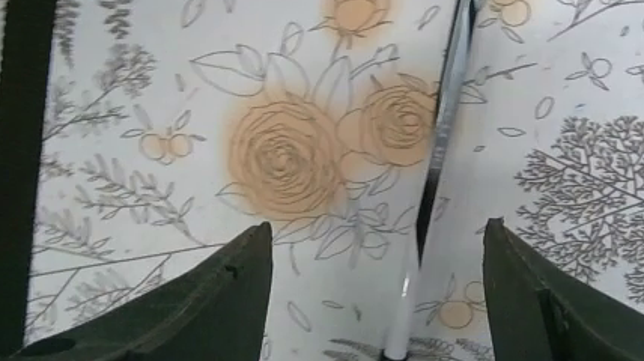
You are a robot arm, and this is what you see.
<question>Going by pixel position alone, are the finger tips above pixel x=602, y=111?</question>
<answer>nope</answer>
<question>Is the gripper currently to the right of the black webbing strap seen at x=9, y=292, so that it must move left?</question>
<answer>yep</answer>
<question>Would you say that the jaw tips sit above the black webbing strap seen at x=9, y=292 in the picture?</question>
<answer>yep</answer>
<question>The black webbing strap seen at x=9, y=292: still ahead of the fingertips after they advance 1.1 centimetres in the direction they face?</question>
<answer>yep</answer>
